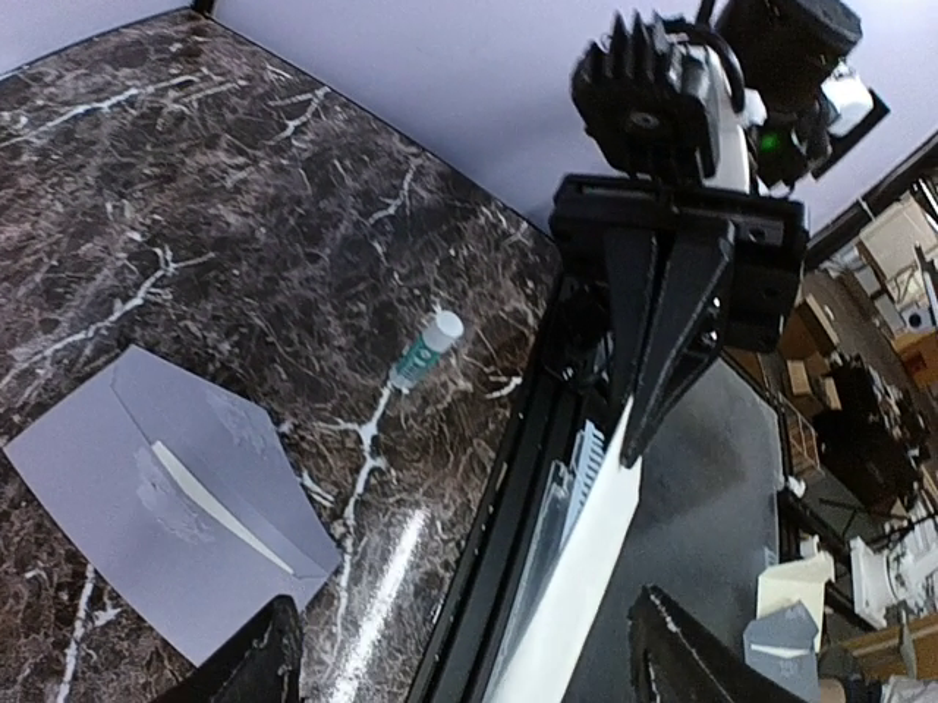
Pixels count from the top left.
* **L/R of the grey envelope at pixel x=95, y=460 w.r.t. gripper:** Left.
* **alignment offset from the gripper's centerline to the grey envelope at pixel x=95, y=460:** Left by 242 millimetres / down by 87 millimetres.
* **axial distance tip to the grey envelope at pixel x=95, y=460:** 153 millimetres.
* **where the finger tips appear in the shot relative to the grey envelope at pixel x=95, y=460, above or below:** Below.
